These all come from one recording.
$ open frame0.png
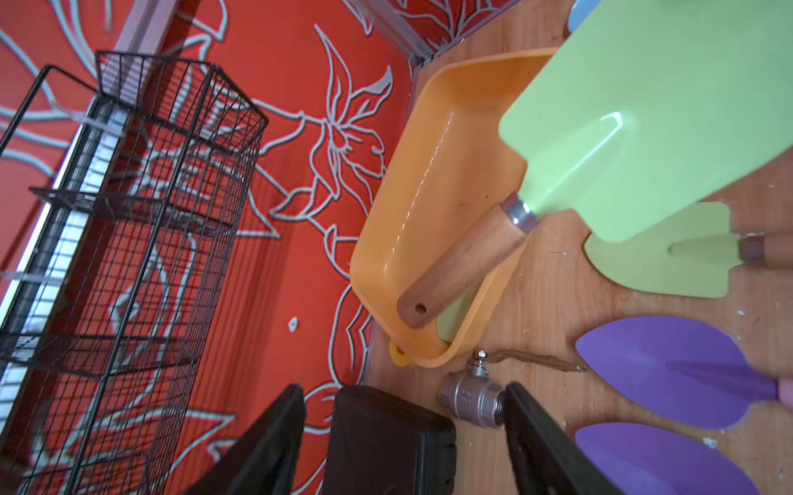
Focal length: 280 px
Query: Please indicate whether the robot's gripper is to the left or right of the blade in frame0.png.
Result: Left
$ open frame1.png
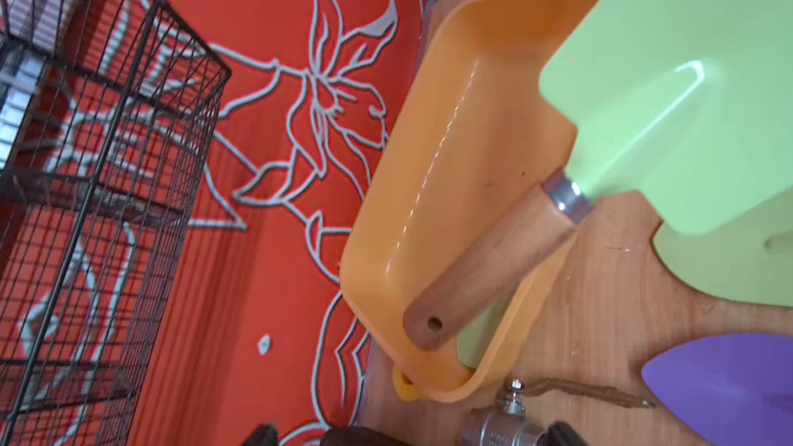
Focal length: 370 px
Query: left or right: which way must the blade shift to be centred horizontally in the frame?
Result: Left
